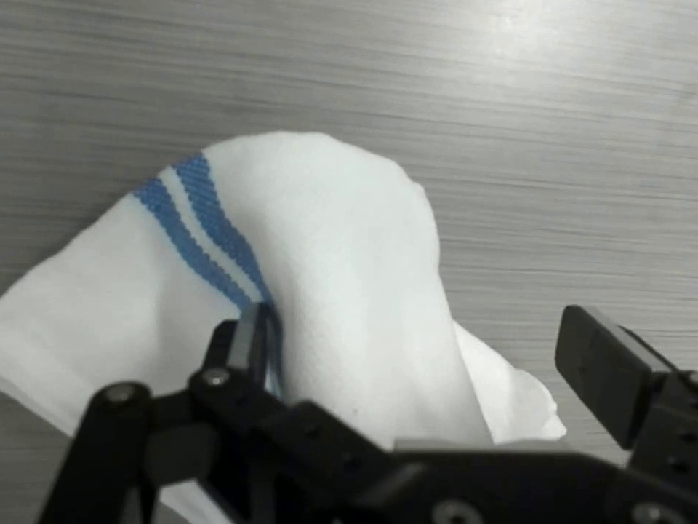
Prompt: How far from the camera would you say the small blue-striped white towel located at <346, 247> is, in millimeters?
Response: 163mm.

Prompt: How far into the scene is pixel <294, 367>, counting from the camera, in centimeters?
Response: 15.0cm.

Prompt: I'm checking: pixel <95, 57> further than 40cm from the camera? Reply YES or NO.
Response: NO.

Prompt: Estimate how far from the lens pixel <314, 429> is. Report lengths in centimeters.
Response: 9.2cm.

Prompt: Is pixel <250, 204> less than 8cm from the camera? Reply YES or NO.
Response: NO.

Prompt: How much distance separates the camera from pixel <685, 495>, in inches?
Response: 3.2in.

